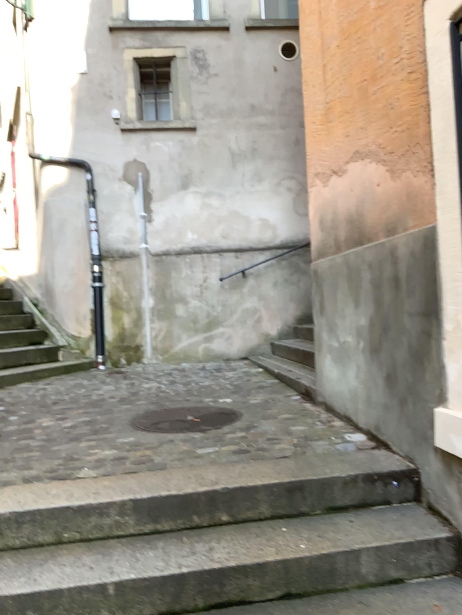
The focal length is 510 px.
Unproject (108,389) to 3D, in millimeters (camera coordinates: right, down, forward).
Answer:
(-1054, 713, 4375)

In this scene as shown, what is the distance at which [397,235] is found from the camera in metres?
2.29

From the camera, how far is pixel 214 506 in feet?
6.88

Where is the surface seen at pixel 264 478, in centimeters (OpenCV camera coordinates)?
(14, 73, 216)

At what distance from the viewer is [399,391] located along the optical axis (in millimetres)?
2332

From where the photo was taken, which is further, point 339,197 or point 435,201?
point 339,197

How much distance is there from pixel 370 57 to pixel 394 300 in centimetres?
117

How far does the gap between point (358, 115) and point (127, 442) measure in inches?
82.5

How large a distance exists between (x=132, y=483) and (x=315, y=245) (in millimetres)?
1891

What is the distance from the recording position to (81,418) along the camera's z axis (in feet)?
11.0

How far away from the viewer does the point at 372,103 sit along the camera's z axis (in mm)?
2457

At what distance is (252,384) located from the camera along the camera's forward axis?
417cm

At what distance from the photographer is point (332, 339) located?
3.16 meters

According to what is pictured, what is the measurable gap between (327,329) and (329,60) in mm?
1586

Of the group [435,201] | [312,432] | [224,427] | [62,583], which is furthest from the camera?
[224,427]

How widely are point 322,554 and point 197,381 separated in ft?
8.79

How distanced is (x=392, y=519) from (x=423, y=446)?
32 cm

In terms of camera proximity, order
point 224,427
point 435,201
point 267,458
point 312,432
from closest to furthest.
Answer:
point 435,201
point 267,458
point 312,432
point 224,427

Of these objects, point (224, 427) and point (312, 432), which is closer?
point (312, 432)

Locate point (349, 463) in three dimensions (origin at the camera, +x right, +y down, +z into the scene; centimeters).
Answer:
(52, 71, 230)

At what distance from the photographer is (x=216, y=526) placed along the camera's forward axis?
2064mm

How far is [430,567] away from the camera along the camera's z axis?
1914 mm
